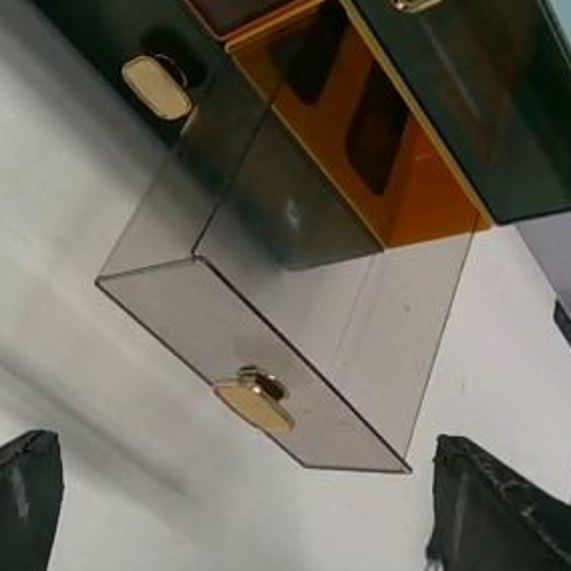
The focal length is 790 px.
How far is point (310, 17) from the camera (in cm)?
36.6
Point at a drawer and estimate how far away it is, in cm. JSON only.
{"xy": [517, 35], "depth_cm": 33.7}
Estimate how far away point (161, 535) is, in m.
0.44
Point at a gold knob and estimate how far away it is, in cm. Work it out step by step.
Location: (254, 395)
Edges: (243, 417), (277, 380)
Apparent size = √((277 - 243)² + (417 - 380)²) = 50 px
Actual size ≈ 2.2 cm
Depth = focal length · actual size / apparent size = 790 · 2.2 / 50 = 34.8 cm
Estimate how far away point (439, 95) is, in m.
0.38
